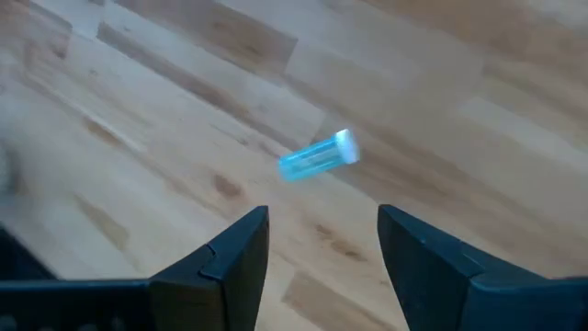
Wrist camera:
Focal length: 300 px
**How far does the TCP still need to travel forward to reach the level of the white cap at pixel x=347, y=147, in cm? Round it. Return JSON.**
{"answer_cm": 12}

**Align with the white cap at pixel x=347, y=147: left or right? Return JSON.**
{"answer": "right"}

